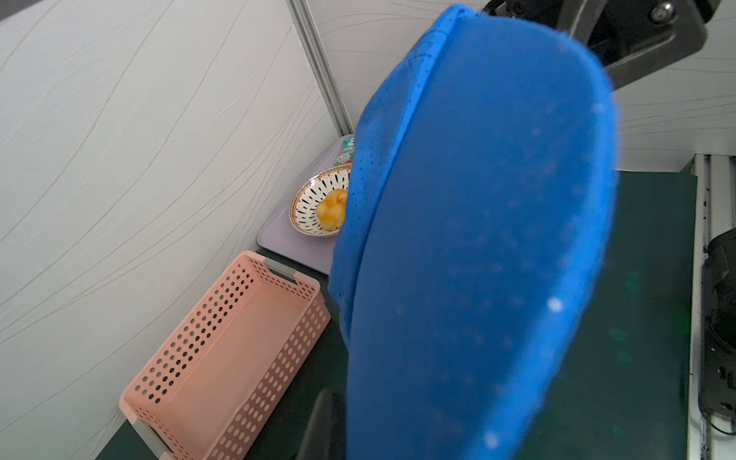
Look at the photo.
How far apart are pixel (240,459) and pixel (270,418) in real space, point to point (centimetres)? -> 6.0 cm
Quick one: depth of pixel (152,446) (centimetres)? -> 47.7 cm
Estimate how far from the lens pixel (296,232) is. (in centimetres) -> 77.2 cm
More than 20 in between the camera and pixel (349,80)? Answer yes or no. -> yes
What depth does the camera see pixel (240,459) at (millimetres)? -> 514 mm
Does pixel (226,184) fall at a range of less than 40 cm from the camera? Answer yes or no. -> no
